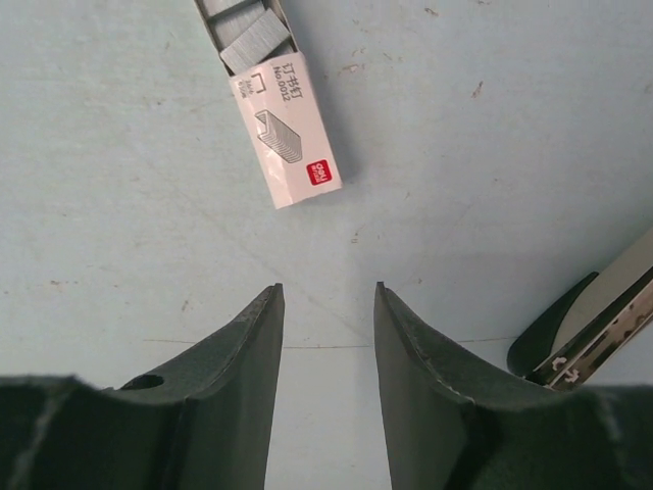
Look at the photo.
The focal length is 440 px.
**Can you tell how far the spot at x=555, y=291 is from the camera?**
21.3 centimetres

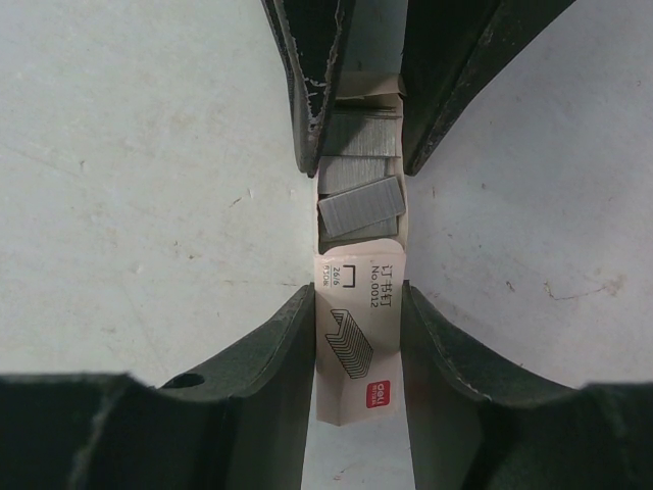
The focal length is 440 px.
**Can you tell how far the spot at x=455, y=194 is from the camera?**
15.7 centimetres

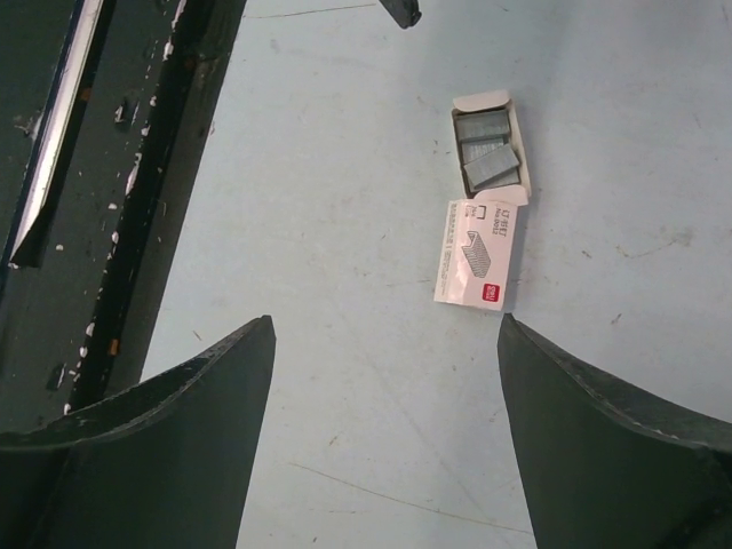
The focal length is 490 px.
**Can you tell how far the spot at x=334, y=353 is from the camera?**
27.0 centimetres

